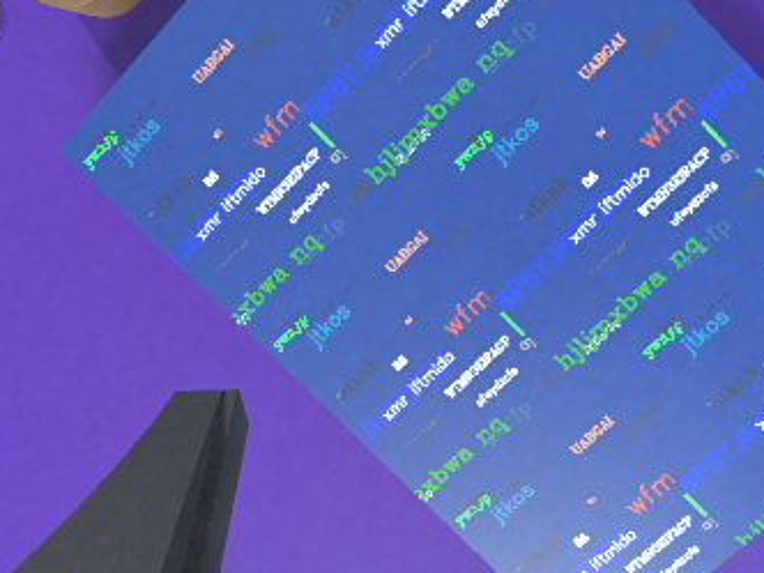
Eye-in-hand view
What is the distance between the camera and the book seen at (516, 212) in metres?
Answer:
0.199 metres
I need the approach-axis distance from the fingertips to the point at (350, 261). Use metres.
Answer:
0.079 metres
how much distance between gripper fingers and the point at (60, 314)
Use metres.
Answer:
0.172 metres
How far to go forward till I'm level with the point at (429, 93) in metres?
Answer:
0.099 metres
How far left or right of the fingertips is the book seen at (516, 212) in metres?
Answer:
0.011 metres to the right
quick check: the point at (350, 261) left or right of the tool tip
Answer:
Left
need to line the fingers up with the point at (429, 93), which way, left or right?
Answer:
Left
